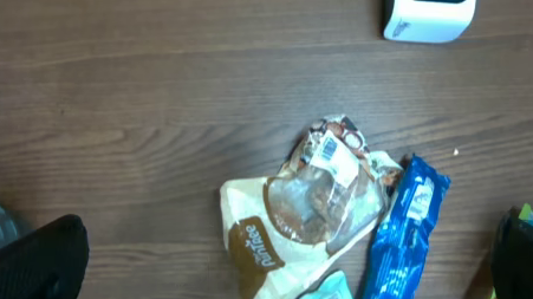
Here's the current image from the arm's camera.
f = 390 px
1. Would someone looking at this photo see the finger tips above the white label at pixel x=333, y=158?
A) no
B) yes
A)
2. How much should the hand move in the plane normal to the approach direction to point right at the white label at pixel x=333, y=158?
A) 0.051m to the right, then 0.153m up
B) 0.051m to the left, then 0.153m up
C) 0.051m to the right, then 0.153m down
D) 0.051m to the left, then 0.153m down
C)
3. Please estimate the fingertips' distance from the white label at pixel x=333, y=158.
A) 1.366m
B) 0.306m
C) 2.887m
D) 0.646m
B)
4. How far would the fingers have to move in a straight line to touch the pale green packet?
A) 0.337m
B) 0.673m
A)
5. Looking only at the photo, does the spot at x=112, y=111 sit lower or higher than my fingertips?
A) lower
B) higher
B)
